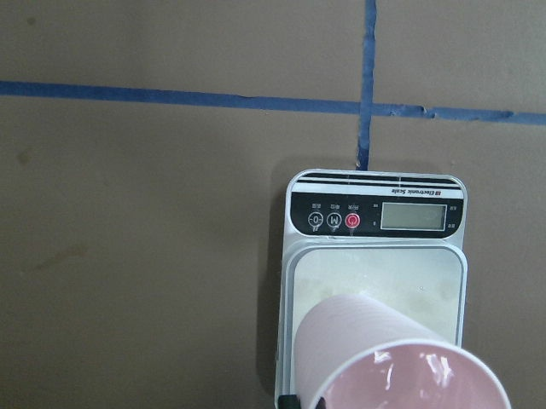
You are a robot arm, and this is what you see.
The distance from the camera to the point at column 22, row 299 comes out to 30 cm.
The point at column 98, row 207 appears at a camera distance of 30 cm.
The point at column 341, row 186 appears at a camera distance of 30 cm.
The distance between the lens and the point at column 107, row 220 is 30 cm.
The point at column 326, row 40 appears at a camera distance of 31 cm.
Of the point at column 532, row 215 and the point at column 236, row 23, the one sitting further away is the point at column 532, row 215.
The distance from the point at column 22, row 299 to the point at column 107, row 220 is 9 cm.
